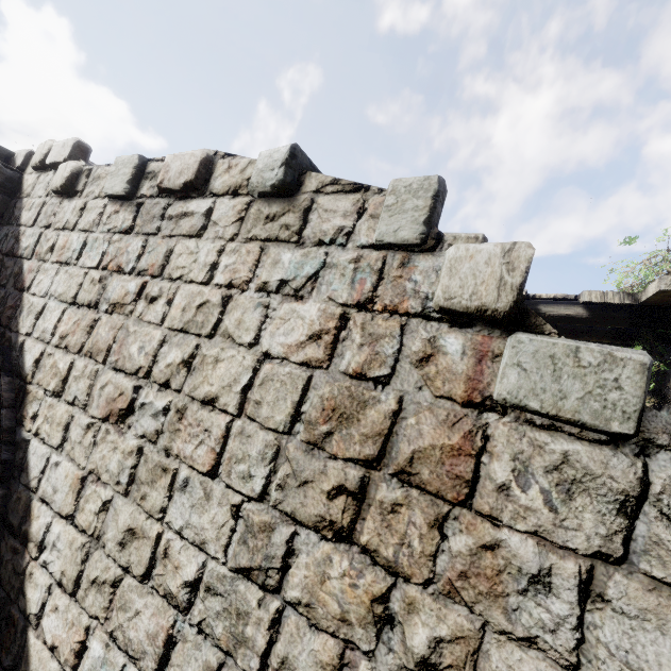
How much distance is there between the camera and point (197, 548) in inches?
85.3

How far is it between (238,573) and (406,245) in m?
2.19

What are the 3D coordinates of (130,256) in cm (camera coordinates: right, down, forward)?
(-197, -76, 327)

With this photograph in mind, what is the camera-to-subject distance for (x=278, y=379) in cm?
218

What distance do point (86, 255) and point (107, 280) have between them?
23.2 inches

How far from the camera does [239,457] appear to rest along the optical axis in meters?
2.16

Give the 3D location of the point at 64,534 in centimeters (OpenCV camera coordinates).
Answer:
(-219, 161, 275)

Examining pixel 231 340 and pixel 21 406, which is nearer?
pixel 231 340

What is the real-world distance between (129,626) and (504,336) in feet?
9.85

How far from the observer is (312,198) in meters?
2.51

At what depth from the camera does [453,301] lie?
179 cm

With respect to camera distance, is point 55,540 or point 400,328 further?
point 55,540

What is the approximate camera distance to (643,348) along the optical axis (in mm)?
4922

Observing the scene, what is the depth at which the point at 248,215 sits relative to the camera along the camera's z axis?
2.74 meters

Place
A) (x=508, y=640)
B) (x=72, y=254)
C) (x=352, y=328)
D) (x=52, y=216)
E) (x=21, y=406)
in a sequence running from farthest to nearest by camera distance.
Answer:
(x=52, y=216) → (x=72, y=254) → (x=21, y=406) → (x=352, y=328) → (x=508, y=640)

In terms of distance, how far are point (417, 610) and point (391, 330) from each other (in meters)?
1.36

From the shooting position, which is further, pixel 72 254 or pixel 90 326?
pixel 72 254

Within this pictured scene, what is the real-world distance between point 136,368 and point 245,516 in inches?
59.7

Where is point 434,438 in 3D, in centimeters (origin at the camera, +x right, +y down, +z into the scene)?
(49, 51, 170)

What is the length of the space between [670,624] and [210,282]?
3.04 metres

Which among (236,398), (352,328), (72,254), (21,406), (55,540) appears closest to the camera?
(352,328)

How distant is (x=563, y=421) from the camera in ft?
4.92

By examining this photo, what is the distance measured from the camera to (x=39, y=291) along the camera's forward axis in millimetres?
3791
